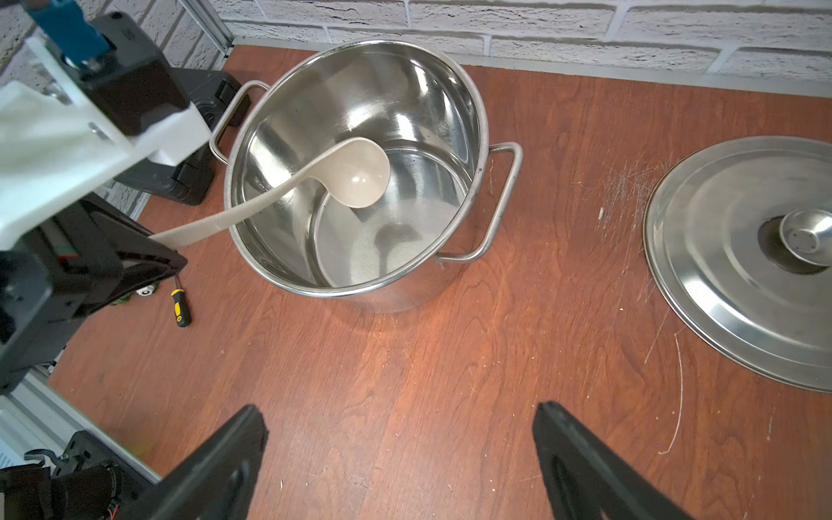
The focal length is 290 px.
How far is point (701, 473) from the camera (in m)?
0.28
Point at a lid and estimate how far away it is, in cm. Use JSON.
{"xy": [738, 284], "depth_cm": 30.3}
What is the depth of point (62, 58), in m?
0.11
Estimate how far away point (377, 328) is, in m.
0.39
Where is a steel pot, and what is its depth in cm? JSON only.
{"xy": [385, 91], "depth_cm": 36.6}
